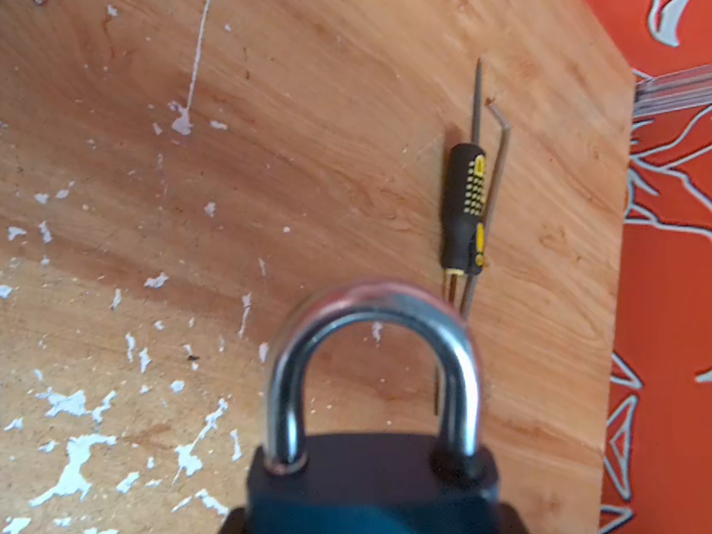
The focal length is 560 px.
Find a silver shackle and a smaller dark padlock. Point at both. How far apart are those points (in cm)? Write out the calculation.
Silver shackle: pixel (393, 302), depth ≈ 7.6 cm
Smaller dark padlock: pixel (372, 511), depth ≈ 7.8 cm
Gap across the image ≈ 2.7 cm
Depth gap = 7.8 - 7.6 = 0.2 cm
Total distance = √(gap across the image² + depth gap²) = √(2.7² + 0.2²) = 2.7 cm
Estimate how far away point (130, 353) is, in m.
0.266
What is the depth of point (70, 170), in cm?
25.3
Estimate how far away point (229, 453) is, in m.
0.297
